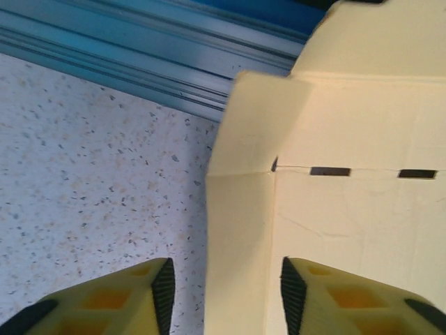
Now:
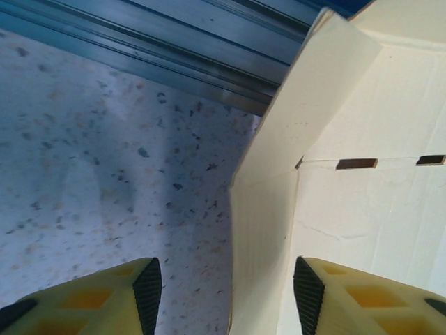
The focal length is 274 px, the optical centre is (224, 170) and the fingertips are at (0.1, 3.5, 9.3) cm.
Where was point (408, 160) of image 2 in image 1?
[387, 173]
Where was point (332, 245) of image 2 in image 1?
[314, 240]
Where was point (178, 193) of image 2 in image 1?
[197, 188]
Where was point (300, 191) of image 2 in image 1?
[277, 189]
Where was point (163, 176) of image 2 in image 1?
[187, 175]
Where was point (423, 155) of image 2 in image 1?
[404, 168]
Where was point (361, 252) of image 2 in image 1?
[346, 252]
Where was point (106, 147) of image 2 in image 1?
[152, 153]
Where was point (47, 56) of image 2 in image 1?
[124, 99]
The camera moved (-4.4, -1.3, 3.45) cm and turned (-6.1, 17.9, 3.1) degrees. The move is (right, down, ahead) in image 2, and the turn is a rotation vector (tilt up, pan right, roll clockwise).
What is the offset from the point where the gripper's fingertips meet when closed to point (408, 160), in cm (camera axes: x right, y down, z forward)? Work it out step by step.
In image 1: (387, 173)
Lens distortion: small
Without the rotation = (387, 173) rotated by (6.1, -17.9, -3.1) degrees = (286, 139)
Disparity in x = 286 - 408 = -122 px
Pixels from centre = 286 - 224 = 62 px
Depth = (focal length · move right - pixels from centre · move ahead) / disparity = (274 · (-4.4) - 62 · 3.45) / (-122) = (-1205.6 - 213.9) / (-122) = -1419.5 / (-122) = 11.6 cm
Right of the camera = (x - centre x) · depth / focal length = (408 - 224) · 11.6 / 274 = 7.8 cm
Down from the camera = (y - centre y) · depth / focal length = (160 - 170) · 11.6 / 274 = -0.4 cm
Offset = (right, down, depth) - fingertips = (7.8, -0.4, 11.6) - (0.1, 3.5, 9.3) = (7.7, -3.9, 2.3) cm
Between the fingers? no
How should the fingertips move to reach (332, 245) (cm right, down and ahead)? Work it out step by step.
In image 1: (314, 240)
Lens distortion: small
Without the rotation = (314, 240) rotated by (6.1, -17.9, -3.1) degrees = (227, 204)
Disparity in x = 227 - 332 = -105 px
Pixels from centre = 227 - 224 = 3 px
Depth = (focal length · move right - pixels from centre · move ahead) / disparity = (274 · (-4.4) - 3 · 3.45) / (-105) = (-1205.6 - 10.35) / (-105) = -1215.95 / (-105) = 11.6 cm
Right of the camera = (x - centre x) · depth / focal length = (332 - 224) · 11.6 / 274 = 4.6 cm
Down from the camera = (y - centre y) · depth / focal length = (245 - 170) · 11.6 / 274 = 3.2 cm
Offset = (right, down, depth) - fingertips = (4.6, 3.2, 11.6) - (0.1, 3.5, 9.3) = (4.5, -0.3, 2.3) cm
Between the fingers? no
